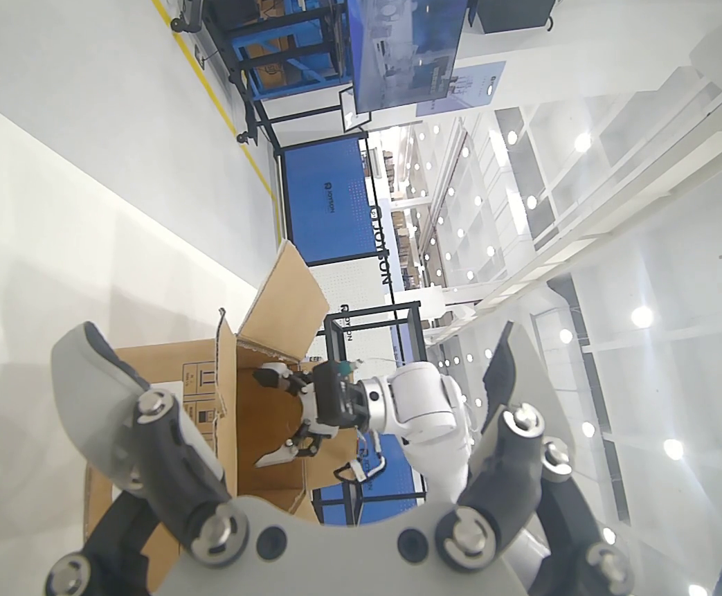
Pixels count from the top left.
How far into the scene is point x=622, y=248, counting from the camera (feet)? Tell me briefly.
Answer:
The camera is 15 ft from point x=622, y=248.
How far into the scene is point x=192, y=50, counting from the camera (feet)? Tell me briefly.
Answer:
The camera is 7 ft from point x=192, y=50.
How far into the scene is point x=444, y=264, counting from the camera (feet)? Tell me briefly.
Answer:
The camera is 21 ft from point x=444, y=264.
